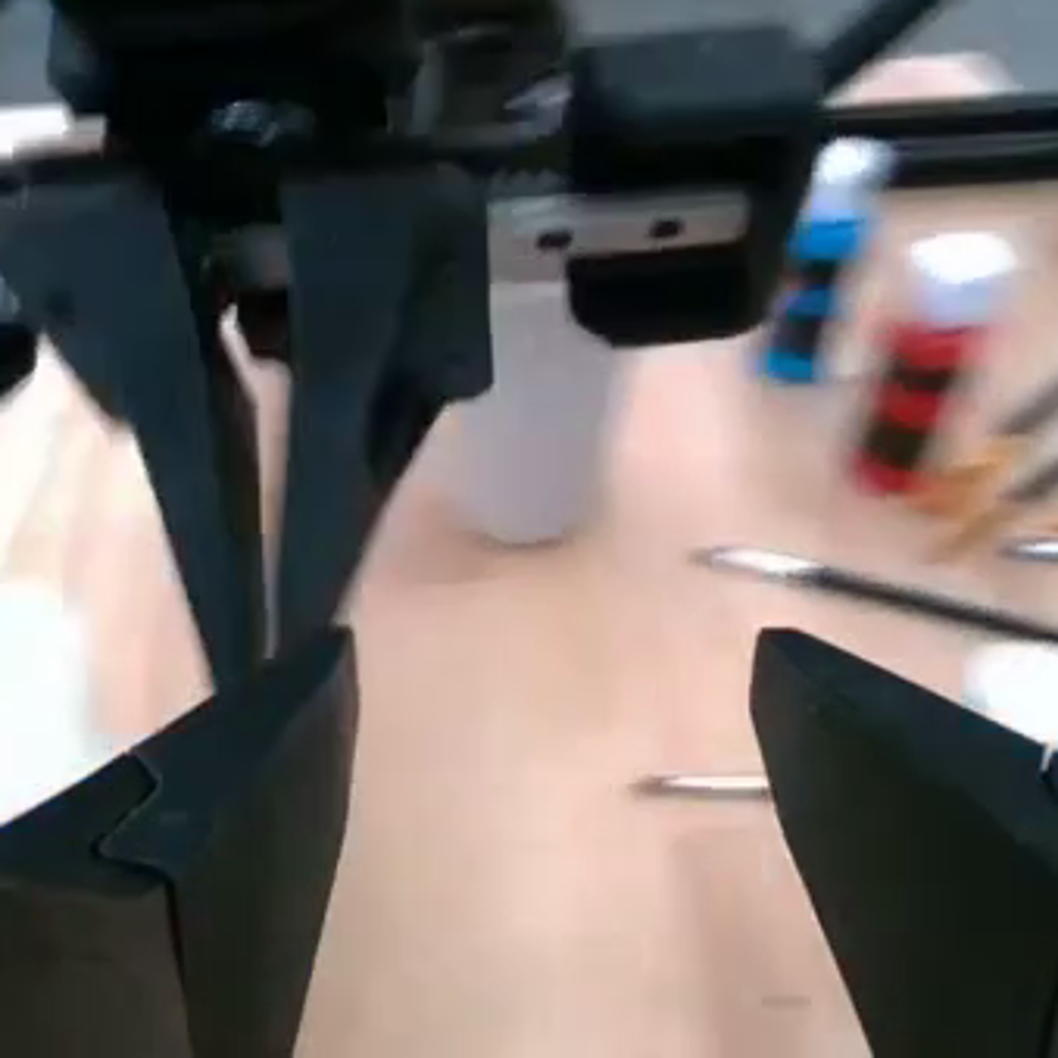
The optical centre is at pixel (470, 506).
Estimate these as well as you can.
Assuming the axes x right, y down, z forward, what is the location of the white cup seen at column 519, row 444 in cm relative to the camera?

1.6, -2.0, 33.4

